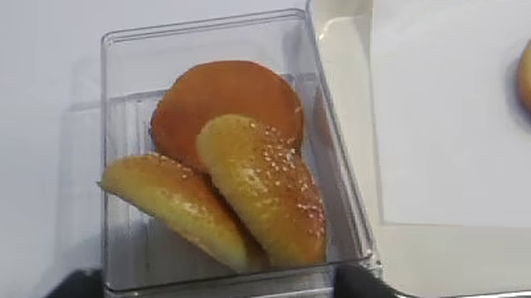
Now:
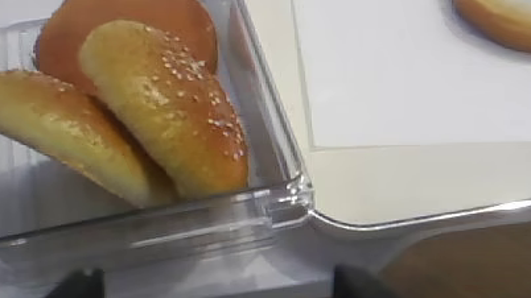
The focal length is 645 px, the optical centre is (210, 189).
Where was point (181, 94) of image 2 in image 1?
[278, 183]
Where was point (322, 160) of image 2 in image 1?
[391, 235]
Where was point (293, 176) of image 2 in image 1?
[366, 254]
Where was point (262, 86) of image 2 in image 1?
[341, 167]
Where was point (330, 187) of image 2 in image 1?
[396, 262]
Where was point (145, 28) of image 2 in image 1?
[250, 124]
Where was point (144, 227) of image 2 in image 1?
[240, 288]
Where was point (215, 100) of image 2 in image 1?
[304, 186]
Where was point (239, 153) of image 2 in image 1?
[321, 230]
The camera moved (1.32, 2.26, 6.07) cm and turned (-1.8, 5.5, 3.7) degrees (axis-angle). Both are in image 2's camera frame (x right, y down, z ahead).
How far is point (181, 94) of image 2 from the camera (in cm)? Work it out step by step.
In image 1: (278, 183)
Lens distortion: small
Corrected for the turn = (278, 183) rotated by (1.8, -5.5, -3.7) degrees = (215, 160)
Shift in y = 160 - 94 = 66 px
Pixels from centre = 160 - 189 = -29 px
Depth = (focal length * move down - pixels from centre * move ahead) / shift = (645 * 2.26 - (-29) * 6.07) / 66 = (1457.7 - (-176.03)) / 66 = 1633.73 / 66 = 24.8 cm
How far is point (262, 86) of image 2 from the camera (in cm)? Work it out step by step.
In image 1: (341, 167)
Lens distortion: small
Corrected for the turn = (341, 167) rotated by (1.8, -5.5, -3.7) degrees = (275, 141)
Shift in y = 141 - 86 = 55 px
Pixels from centre = 141 - 189 = -48 px
Depth = (focal length * move down - pixels from centre * move ahead) / shift = (645 * 2.26 - (-48) * 6.07) / 55 = (1457.7 - (-291.36)) / 55 = 1749.06 / 55 = 31.8 cm
